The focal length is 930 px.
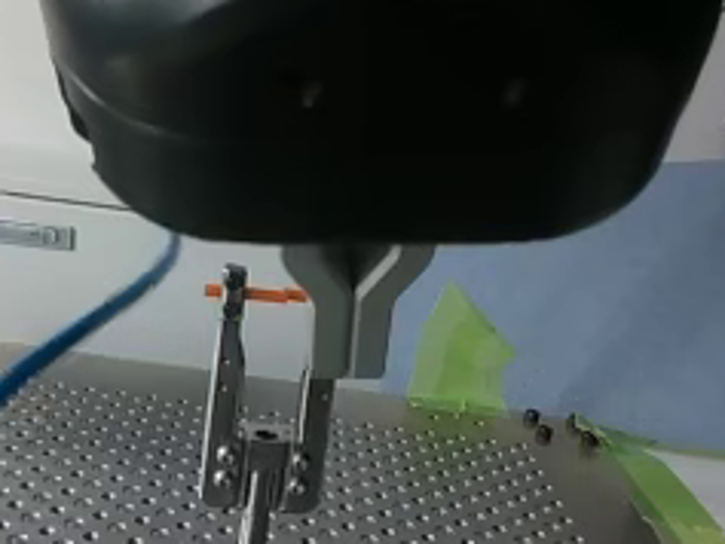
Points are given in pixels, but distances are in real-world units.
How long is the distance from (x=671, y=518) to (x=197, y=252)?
27.00 inches

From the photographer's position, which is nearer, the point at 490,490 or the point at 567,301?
the point at 490,490

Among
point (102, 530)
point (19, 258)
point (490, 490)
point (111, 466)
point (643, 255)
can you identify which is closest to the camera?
point (102, 530)

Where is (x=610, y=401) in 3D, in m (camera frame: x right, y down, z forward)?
(0.219, 0.116, 0.848)

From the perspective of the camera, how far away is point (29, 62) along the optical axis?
4.214 ft

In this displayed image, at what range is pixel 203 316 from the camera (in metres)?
1.105

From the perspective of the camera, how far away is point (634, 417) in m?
0.833

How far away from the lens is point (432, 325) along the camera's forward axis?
66.2cm

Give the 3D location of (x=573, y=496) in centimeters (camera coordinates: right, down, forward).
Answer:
(12.0, 12.9, 54.0)

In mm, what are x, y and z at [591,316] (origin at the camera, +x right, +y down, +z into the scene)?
(223, 44, 933)

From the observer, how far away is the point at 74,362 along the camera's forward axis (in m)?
0.623

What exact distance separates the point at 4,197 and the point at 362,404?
624 millimetres

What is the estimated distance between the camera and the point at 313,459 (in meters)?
0.238

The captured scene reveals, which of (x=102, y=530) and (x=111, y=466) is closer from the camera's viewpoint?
(x=102, y=530)

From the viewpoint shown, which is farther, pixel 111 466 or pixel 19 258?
pixel 19 258

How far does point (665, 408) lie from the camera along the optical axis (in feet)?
2.748

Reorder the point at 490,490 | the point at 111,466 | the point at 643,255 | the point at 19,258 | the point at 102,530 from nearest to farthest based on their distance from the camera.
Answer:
the point at 102,530
the point at 111,466
the point at 490,490
the point at 643,255
the point at 19,258

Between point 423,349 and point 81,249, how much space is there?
565mm

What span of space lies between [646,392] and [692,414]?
4.2cm

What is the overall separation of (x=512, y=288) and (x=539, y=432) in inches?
13.96

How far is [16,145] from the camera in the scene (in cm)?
129.7

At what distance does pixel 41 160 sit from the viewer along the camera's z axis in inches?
47.87

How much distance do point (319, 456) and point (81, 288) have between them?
909 millimetres
